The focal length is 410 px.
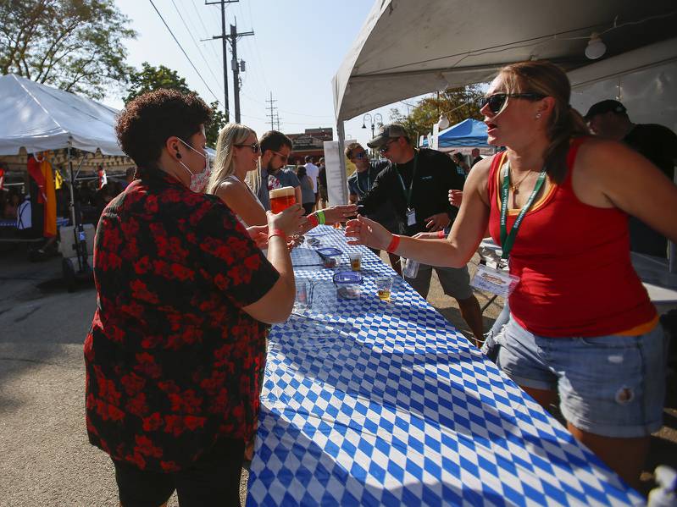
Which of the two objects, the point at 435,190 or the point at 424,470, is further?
the point at 435,190

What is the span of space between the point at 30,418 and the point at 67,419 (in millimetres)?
291

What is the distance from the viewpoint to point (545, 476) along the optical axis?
989 millimetres

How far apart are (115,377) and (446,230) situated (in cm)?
368

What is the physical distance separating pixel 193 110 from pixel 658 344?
1657 mm

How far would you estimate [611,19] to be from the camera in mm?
3851

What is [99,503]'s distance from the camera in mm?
2187

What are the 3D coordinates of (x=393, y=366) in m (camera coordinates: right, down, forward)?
(0.22, 0.44, 1.62)

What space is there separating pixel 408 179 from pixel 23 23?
2710cm

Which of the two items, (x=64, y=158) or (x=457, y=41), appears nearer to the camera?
(x=457, y=41)

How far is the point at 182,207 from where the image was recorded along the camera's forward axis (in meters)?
1.06

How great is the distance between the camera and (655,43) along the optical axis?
3.99 meters

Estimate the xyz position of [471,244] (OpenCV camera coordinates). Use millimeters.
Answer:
(587, -41, 1811)

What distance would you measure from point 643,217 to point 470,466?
0.89 metres

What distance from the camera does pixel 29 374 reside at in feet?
12.2

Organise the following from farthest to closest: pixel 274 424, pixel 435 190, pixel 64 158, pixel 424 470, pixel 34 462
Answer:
pixel 64 158, pixel 435 190, pixel 34 462, pixel 274 424, pixel 424 470

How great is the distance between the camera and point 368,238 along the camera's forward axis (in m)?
2.08

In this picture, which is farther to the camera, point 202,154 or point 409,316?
point 409,316

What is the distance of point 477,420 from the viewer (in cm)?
124

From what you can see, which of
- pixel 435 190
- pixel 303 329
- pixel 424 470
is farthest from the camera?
pixel 435 190

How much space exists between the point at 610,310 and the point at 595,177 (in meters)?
0.42

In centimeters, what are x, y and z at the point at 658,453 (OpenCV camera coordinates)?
(182, 114, 233)

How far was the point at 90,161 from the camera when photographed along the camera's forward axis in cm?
1514
